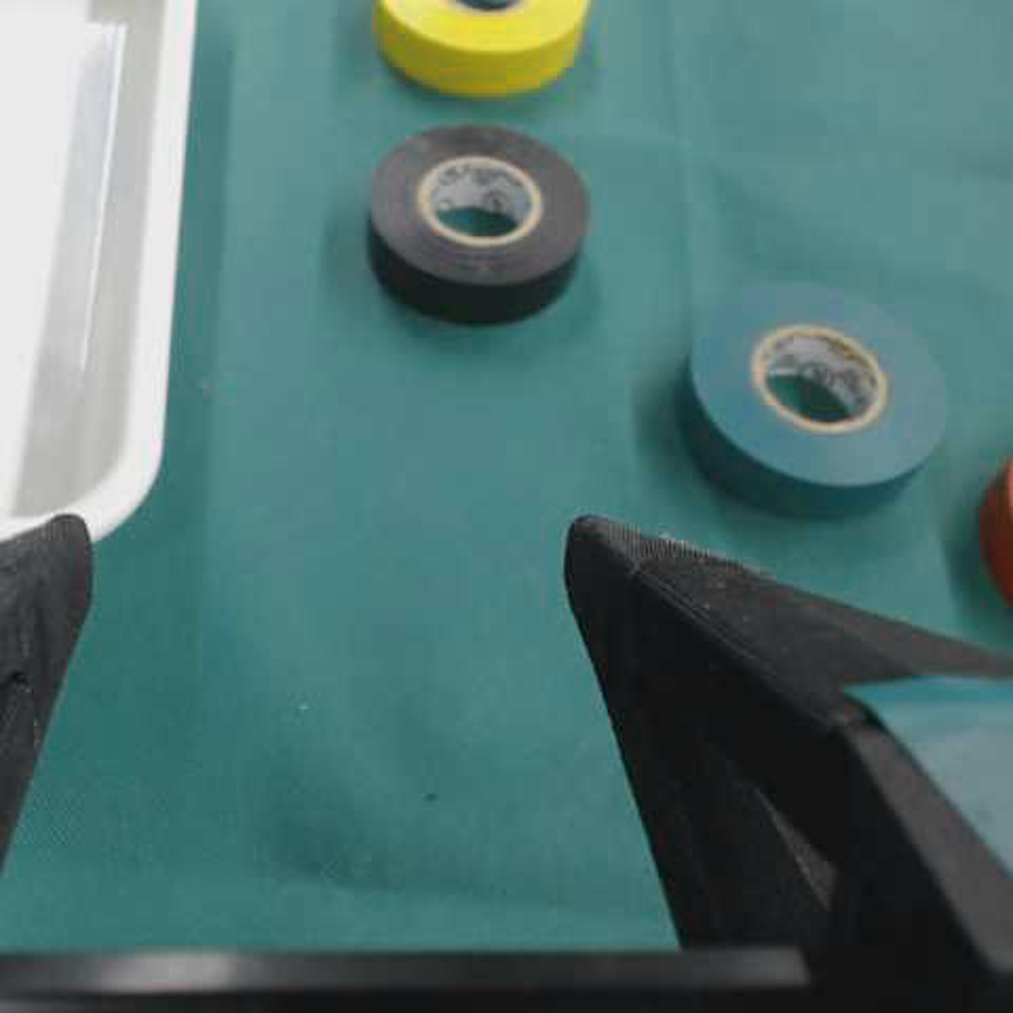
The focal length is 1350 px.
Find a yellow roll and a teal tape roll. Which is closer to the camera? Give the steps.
Yellow roll: pixel (503, 47), depth ~ 44.6 cm
Teal tape roll: pixel (817, 406), depth ~ 39.2 cm
Depths: 39.2 < 44.6
Answer: teal tape roll
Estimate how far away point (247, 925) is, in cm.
30.3
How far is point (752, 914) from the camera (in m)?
0.126
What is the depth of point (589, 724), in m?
0.335
